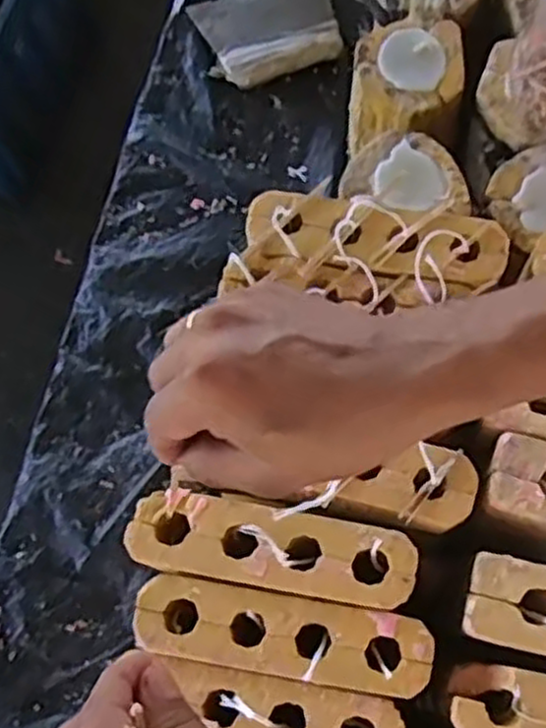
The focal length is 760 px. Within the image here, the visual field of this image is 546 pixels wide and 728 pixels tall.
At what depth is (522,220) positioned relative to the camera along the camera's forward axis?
521 mm

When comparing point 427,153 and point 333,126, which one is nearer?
point 427,153

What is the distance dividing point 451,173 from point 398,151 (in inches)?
1.59

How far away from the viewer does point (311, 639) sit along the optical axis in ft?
1.30

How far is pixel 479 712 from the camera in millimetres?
378

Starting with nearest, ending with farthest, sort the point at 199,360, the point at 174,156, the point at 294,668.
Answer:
the point at 199,360 < the point at 294,668 < the point at 174,156

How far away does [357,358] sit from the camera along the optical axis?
0.999 ft

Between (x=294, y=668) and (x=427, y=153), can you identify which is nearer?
(x=294, y=668)

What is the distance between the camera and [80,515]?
623 mm

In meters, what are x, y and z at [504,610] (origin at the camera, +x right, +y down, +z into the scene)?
(0.125, 0.134, 0.393)

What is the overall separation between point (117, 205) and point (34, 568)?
33.3 centimetres

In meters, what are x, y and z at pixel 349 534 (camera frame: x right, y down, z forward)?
(0.043, 0.095, 0.411)

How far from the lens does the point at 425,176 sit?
0.54 metres

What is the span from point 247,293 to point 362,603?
0.18 m

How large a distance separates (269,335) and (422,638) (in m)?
0.20

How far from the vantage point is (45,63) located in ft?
4.91

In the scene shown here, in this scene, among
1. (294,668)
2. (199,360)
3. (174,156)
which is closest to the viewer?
(199,360)

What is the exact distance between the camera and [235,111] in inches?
29.50

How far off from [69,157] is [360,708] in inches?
53.12

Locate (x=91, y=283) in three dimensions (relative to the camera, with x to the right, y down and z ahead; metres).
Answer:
(-0.160, -0.068, 0.692)

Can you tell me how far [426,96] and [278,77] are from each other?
0.22 metres

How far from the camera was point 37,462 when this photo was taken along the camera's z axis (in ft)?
2.11
